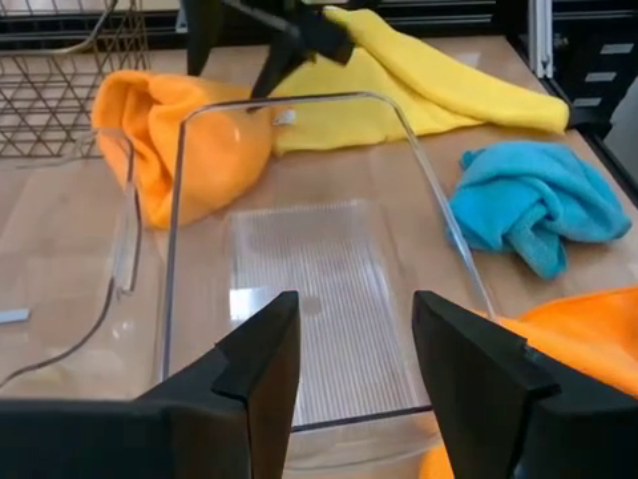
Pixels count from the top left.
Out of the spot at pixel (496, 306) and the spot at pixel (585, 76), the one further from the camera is the spot at pixel (585, 76).
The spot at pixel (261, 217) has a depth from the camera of 38.3 centimeters.
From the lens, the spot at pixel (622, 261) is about 35.5 centimeters away.
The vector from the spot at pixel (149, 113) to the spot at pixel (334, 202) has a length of 18.0 centimeters.
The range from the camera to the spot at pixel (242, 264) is 35.1 centimeters.
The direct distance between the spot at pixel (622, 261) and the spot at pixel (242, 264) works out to 31.5 centimeters.
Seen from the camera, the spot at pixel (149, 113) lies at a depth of 37.4 centimeters.
